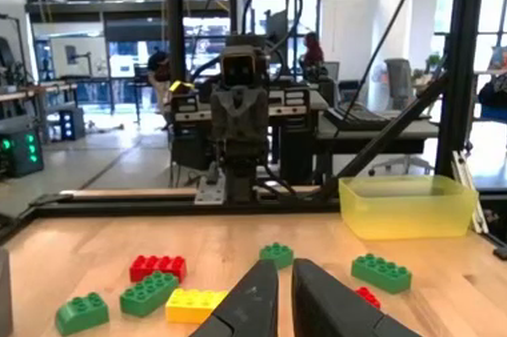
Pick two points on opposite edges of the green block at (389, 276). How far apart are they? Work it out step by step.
Physical span: about 6.9 cm
Opposite edges: (353, 261), (410, 285)
Span in the image = sqrt((410 - 353)^2 + (285 - 261)^2) = 62 px
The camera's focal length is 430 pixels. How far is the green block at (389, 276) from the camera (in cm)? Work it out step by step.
Distance = focal length * physical span / span in the image = 430 * 6.9 / 62 = 47.9 cm
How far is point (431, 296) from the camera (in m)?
0.483
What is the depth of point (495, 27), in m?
4.623
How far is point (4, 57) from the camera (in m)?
4.725
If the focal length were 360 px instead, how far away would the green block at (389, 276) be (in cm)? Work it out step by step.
Distance = focal length * physical span / span in the image = 360 * 6.9 / 62 = 40.1 cm
